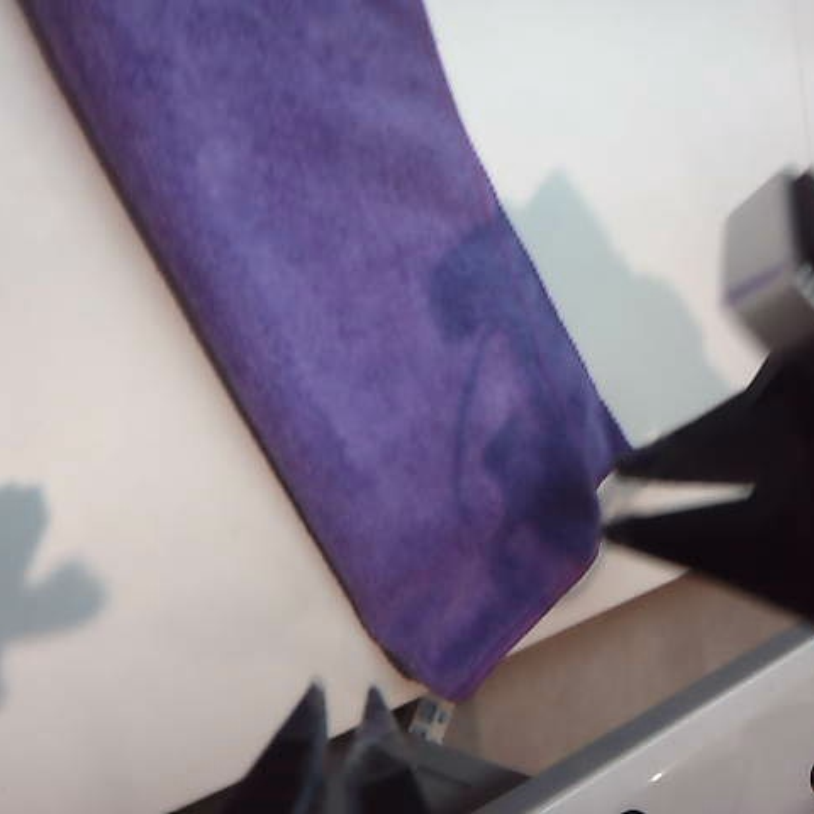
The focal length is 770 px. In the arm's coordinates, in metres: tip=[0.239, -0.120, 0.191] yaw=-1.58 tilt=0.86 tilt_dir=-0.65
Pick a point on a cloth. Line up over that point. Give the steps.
Cloth: pixel (351, 340)
Going straight down, the gripper lands at: (65, 593)
Offset right in the picture ≈ 0.090 m
Offset up in the picture ≈ 0.090 m
Picture right, in the arm's axes = (cos(yaw), sin(yaw)) = (cos(-1.58), sin(-1.58)) = (-0.009, -1.000)
Picture up, in the arm's axes = (-sin(yaw), cos(yaw)) = (1.000, -0.009)
Move = offset right · picture right + offset up · picture up = 0.090 · (-0.009, -1.000) + 0.090 · (1.000, -0.009) = (0.089, -0.091) m
Goal = tip + move = (0.239, -0.120) + (0.089, -0.091) = (0.328, -0.211) m
Length of the move = √(0.089² + (-0.091)²) = 0.127 m
Lined up to begin with (within 0.02 m)? 0.127 ≥ 0.02, so no
